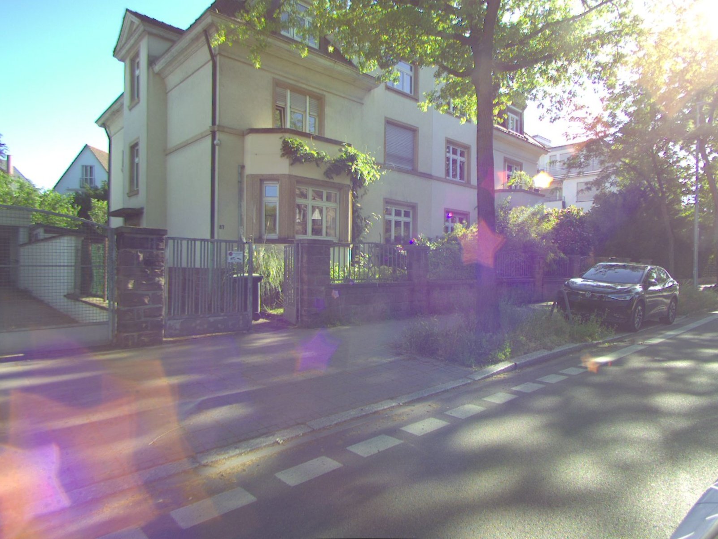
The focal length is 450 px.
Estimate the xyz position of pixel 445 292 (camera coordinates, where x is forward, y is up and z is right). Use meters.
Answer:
(12.39, -0.60, 2.41)

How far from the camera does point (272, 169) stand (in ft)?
43.7

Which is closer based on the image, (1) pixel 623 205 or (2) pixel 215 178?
(2) pixel 215 178

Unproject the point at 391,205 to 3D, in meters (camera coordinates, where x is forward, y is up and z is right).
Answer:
(18.36, 2.56, 1.37)

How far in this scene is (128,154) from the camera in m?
17.5

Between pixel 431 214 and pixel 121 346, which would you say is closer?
pixel 121 346

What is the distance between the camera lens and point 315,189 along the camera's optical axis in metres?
15.6

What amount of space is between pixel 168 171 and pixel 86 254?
7.18 metres

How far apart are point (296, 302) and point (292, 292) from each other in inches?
17.1

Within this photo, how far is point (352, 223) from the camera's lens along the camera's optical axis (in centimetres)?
1592

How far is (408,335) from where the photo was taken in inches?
307

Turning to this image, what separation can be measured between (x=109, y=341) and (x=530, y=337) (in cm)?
688

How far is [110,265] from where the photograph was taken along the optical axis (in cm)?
694

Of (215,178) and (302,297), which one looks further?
(215,178)

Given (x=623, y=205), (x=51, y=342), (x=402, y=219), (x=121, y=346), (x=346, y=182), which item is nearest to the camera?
(x=51, y=342)

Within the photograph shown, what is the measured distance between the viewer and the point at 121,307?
6.94 metres

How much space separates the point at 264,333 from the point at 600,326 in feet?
23.2

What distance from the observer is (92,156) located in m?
53.6

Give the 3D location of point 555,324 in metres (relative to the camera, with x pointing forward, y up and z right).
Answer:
(9.34, -1.13, 4.16)

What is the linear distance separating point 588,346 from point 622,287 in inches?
114

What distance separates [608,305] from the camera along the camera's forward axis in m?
10.5

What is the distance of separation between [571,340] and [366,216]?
32.4 ft

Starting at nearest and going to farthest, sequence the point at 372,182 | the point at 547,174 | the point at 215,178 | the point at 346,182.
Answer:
the point at 215,178
the point at 346,182
the point at 372,182
the point at 547,174
